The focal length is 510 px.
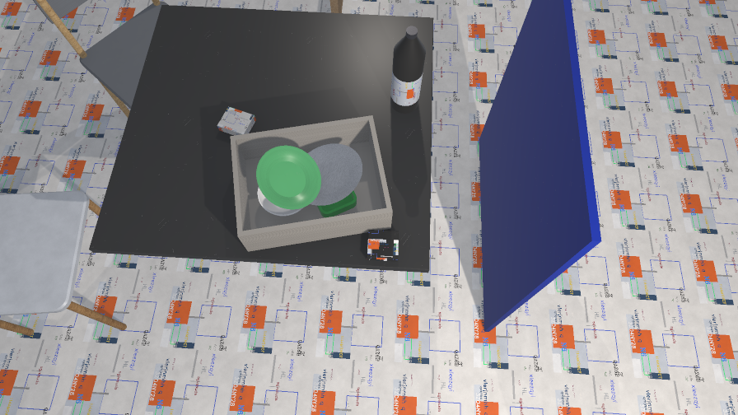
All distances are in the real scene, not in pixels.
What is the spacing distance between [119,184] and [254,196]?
39.8 cm

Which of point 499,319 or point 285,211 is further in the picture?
point 499,319

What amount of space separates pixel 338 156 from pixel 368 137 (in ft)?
0.437

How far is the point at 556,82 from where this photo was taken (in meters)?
1.361

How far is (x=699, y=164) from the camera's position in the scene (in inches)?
94.23

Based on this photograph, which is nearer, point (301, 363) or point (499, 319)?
point (499, 319)

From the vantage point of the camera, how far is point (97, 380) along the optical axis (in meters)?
2.010

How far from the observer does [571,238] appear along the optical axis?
3.910 ft

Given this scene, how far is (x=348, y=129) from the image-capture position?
4.765 ft

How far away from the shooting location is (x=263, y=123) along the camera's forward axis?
5.123 feet

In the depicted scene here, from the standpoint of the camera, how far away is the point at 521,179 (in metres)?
1.648

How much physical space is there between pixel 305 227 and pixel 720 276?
6.224 ft

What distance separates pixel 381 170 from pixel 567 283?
3.997ft

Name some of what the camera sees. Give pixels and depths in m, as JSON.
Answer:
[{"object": "plate", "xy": [336, 172], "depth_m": 1.410}, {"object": "box", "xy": [236, 122], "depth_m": 1.530}]

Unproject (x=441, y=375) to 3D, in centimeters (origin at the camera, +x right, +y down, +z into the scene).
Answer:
(29.0, 66.6, 201.7)

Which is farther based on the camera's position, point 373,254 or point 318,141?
point 318,141

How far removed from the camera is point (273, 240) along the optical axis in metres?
1.350

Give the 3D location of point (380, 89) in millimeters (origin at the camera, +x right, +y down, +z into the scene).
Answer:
(38, -375, 1611)
